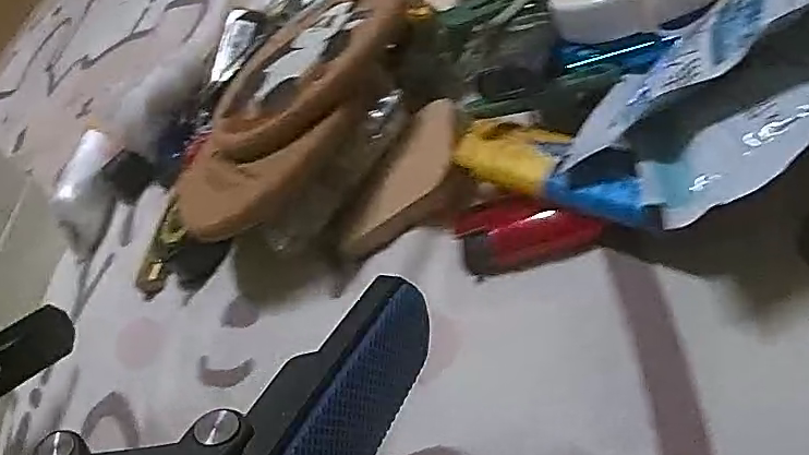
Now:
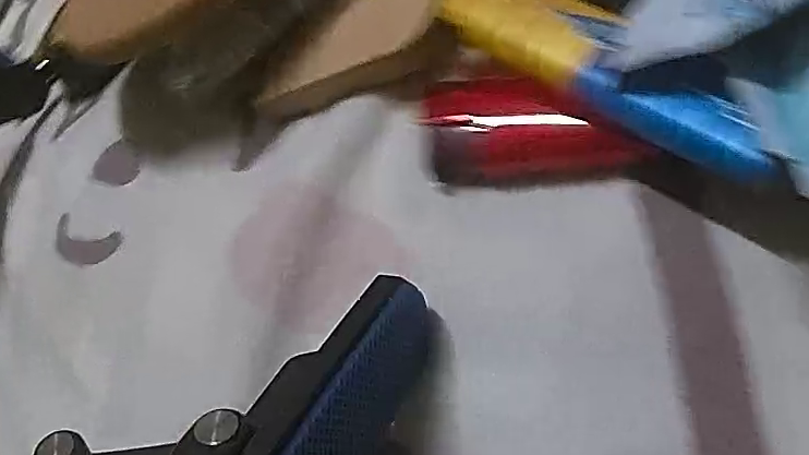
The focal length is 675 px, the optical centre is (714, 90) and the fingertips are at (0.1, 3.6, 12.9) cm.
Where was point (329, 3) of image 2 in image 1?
[378, 168]
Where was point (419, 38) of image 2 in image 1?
[443, 180]
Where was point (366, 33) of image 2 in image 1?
[408, 184]
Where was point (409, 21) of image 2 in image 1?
[436, 169]
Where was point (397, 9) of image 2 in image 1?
[427, 163]
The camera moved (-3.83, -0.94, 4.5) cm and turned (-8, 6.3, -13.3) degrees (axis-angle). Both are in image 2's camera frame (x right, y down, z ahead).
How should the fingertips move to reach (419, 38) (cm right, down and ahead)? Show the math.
Same point in image 1: (443, 180)
Lens distortion: too large to triangulate
Estimated depth ≈ 13.5 cm
Right of the camera ≈ -6.4 cm
Down from the camera ≈ -1.1 cm
Offset = (right, down, depth) − fingertips = (-6.4, -1.1, 13.5) − (0.1, 3.6, 12.9) = (-6.5, -4.7, 0.6) cm
Between the fingers? no
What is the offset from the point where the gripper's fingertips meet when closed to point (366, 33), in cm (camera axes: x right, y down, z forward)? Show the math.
Same point in image 1: (408, 184)
Lens distortion: large, but it mostly cancels out here
With the camera's turn undone = (408, 184) rotated by (8, -6.3, 13.3) degrees = (311, 7)
Shift in x = 311 − 366 = -55 px
Pixels from centre = 311 − 714 = -403 px
Depth = (focal length × move right − pixels from centre × move ahead) / shift = (675 × (-3.83) − (-403) × 4.5) / (-55) = (-2585.25 − (-1813.5)) / (-55) = -771.75 / (-55) = 14.0 cm
Right of the camera ≈ -8.0 cm
Down from the camera ≈ -1.3 cm
Offset = (right, down, depth) − fingertips = (-8.0, -1.3, 14.0) − (0.1, 3.6, 12.9) = (-8.1, -4.9, 1.1) cm
Between the fingers? no
